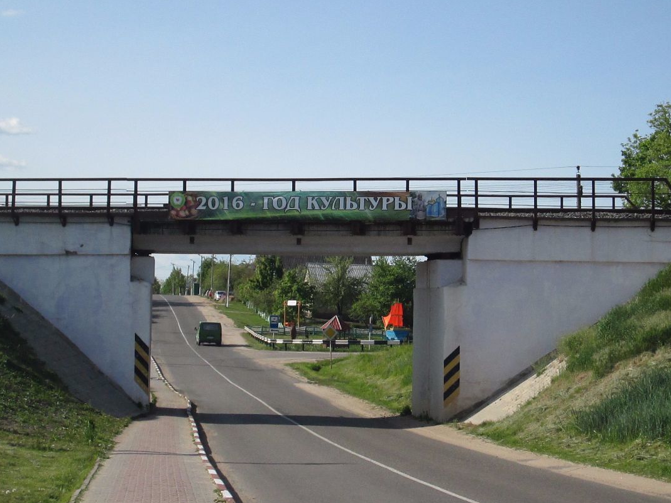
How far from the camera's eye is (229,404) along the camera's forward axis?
3078cm

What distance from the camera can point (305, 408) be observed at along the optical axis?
30.1 meters

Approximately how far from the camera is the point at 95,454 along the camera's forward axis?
15346 millimetres

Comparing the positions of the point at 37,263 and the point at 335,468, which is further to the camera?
the point at 37,263

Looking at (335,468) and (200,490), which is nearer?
(200,490)

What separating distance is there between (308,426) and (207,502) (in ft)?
44.8

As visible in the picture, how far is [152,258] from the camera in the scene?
1061 inches

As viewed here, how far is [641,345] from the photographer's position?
20289 mm

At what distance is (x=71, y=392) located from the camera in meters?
22.3

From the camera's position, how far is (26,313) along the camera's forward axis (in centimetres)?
2532

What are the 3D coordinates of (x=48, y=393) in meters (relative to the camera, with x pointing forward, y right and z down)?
(20.61, -7.15, 3.53)

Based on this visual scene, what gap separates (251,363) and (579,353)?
33935 millimetres

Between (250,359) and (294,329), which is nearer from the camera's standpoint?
(250,359)

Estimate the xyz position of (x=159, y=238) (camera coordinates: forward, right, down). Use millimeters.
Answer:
(26869, -5758, -433)

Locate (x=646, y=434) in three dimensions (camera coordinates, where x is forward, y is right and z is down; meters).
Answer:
(15.47, 5.94, 3.49)

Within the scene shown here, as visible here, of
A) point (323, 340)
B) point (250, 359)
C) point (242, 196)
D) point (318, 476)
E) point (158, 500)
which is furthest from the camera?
point (323, 340)

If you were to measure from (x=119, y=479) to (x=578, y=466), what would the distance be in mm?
8308

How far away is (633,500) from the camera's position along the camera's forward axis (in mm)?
11539

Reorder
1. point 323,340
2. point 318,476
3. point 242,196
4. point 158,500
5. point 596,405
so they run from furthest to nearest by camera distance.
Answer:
point 323,340 → point 242,196 → point 596,405 → point 318,476 → point 158,500

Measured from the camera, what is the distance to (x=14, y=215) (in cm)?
2605

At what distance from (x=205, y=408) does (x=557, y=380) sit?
1310cm

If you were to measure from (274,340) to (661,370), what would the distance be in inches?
2006

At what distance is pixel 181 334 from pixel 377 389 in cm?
4238
